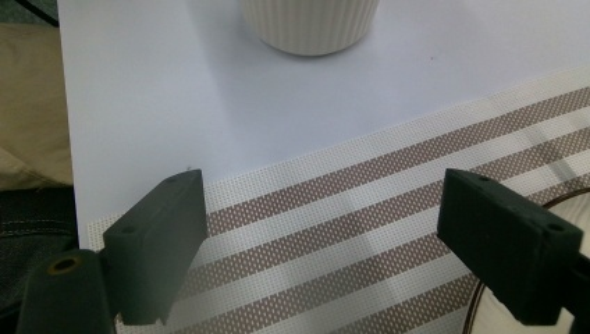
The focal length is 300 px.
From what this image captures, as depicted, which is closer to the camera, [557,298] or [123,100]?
[557,298]

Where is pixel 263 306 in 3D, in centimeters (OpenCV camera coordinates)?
(-1.4, 6.3, 13.5)

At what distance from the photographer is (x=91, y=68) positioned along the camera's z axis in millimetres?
180

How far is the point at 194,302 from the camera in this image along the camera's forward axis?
13.5 centimetres

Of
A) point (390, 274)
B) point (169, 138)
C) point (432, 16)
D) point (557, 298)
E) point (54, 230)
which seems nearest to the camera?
point (557, 298)

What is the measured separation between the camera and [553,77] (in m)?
0.184

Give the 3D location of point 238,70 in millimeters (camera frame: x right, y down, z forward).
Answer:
(-34, -58, 182)

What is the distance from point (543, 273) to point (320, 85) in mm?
140

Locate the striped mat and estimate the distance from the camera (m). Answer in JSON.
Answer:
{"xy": [361, 265], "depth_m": 0.142}

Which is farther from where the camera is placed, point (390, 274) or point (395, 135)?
point (395, 135)

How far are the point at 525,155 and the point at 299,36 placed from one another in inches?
5.51

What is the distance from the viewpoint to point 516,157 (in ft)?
0.539

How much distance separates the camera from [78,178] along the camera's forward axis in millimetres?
155

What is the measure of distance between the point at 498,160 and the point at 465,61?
67 millimetres

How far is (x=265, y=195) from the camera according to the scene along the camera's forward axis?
0.504 ft

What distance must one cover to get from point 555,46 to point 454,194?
18.1 cm

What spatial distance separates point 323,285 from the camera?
5.47 inches

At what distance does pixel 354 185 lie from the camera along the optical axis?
0.156m
